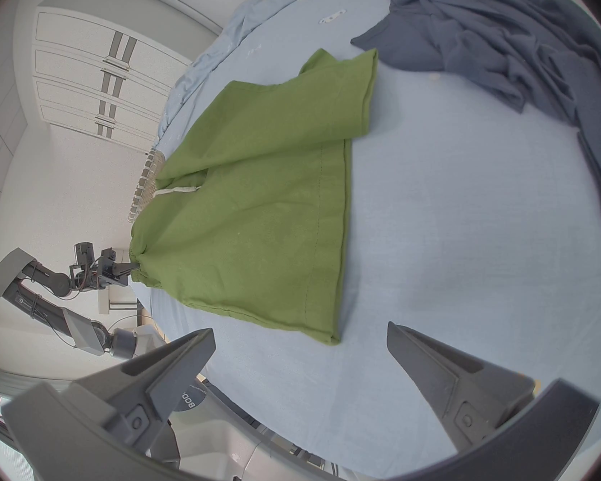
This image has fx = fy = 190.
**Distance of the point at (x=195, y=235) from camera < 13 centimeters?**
No.

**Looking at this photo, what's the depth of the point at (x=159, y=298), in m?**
Approximately 0.372 meters.

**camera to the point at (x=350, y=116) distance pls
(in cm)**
Approximately 12.0 centimeters.

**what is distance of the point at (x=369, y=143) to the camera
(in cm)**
Approximately 12.8 centimeters.

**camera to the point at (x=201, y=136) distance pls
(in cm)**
Approximately 19.9 centimeters.

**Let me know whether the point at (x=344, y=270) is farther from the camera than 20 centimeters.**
No.

